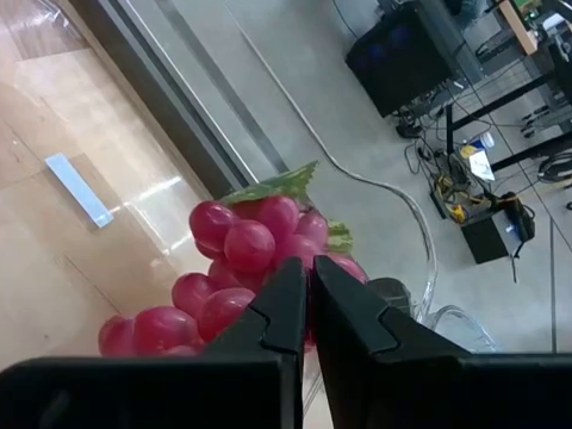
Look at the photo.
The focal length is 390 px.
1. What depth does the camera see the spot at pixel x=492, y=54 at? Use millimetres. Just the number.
2397
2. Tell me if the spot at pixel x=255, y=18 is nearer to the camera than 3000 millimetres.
yes
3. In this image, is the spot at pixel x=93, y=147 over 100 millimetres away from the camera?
yes
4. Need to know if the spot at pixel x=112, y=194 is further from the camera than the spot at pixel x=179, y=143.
no
